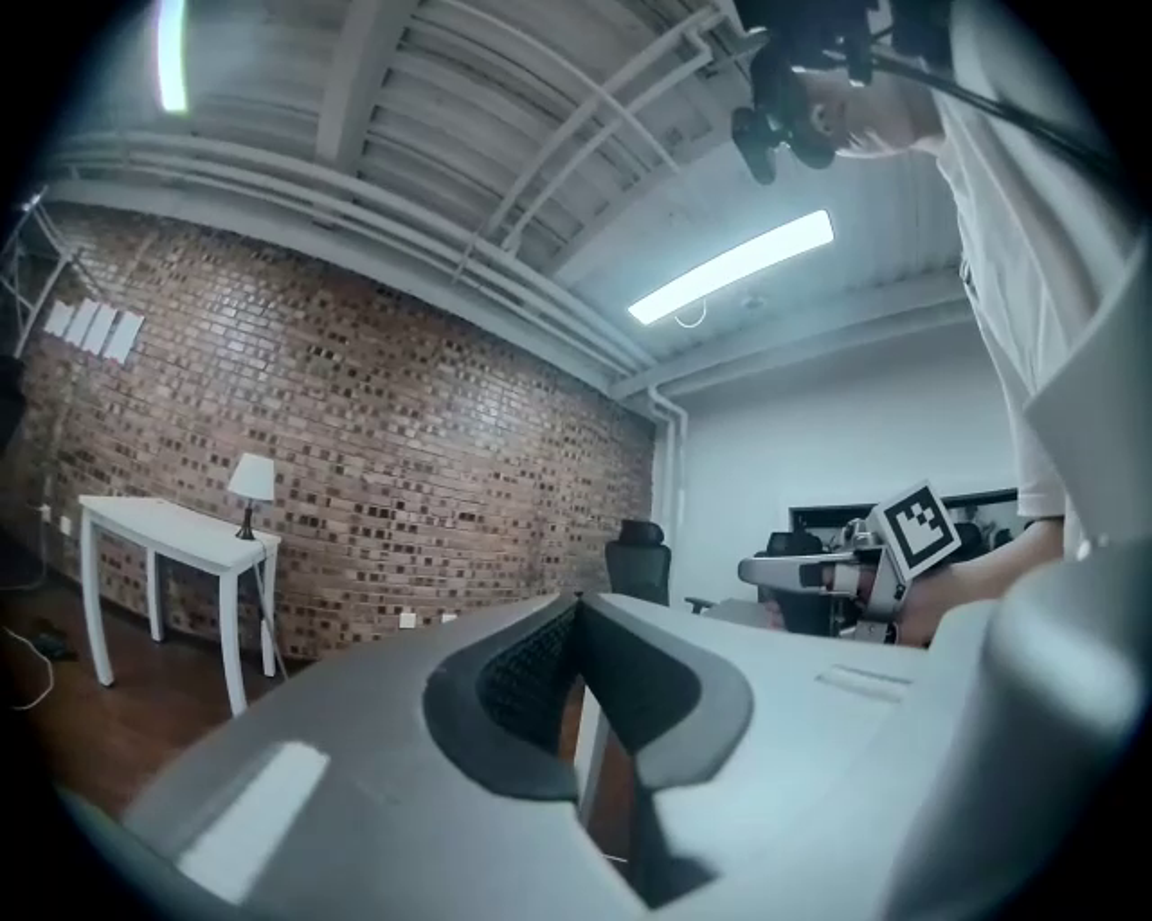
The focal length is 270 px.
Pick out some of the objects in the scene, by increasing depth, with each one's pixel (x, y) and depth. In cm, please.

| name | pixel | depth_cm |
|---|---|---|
| fluorescent ceiling light | [738, 268] | 112.1 |
| black office chair | [638, 562] | 176.9 |

